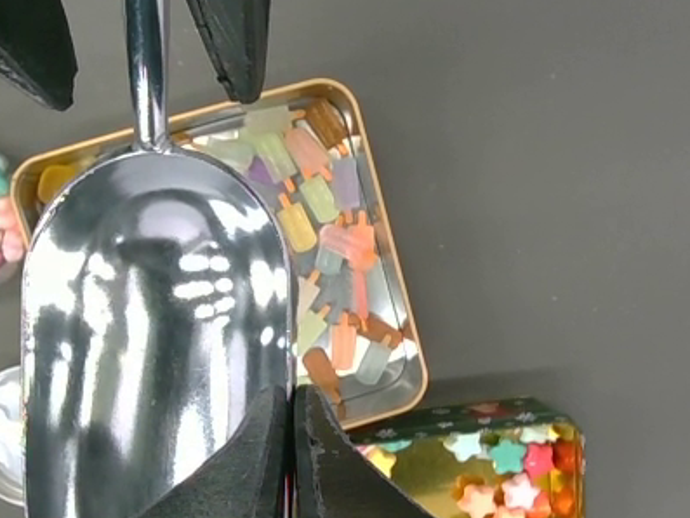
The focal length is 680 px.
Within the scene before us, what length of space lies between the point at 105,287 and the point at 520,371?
1.114 feet

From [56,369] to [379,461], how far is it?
297 mm

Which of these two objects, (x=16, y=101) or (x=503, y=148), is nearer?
(x=16, y=101)

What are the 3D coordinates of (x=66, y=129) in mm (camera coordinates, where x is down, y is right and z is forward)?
(-74, -160, 389)

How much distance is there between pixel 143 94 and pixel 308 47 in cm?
28.5

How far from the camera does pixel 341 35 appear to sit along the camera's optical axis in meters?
0.408

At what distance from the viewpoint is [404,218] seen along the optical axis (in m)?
0.420

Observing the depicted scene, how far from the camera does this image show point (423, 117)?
0.417 metres

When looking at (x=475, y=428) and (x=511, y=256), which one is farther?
(x=511, y=256)

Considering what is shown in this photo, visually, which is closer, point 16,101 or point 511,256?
point 16,101

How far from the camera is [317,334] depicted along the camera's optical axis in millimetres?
409

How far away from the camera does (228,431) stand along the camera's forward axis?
146mm

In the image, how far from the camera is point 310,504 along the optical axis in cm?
8.4

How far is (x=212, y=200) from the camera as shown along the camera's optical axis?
14.8 cm

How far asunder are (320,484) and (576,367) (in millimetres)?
384

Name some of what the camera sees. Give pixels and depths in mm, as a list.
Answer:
- square gold-rimmed metal tin (384, 325): 414 mm

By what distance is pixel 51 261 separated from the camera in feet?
0.468

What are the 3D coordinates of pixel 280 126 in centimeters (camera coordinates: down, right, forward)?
(-7.6, -3.7, 39.6)
